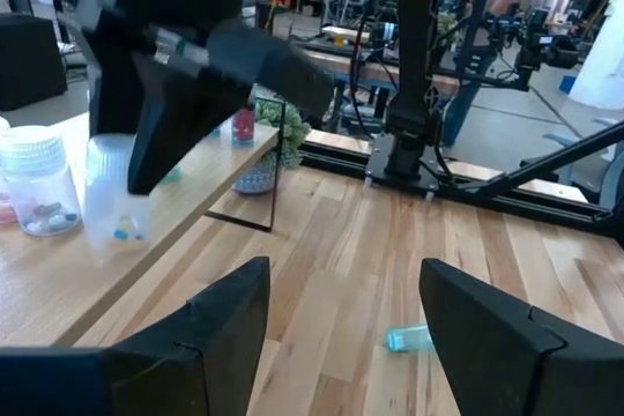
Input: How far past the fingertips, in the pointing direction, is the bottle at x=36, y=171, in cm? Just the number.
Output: 11.4
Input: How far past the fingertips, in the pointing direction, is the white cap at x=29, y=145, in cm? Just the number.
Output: 11.3
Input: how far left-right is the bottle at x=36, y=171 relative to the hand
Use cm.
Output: left: 17.5
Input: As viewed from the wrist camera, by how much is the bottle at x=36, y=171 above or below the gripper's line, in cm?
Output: up: 0.3
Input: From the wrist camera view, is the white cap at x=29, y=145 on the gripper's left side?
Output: Yes
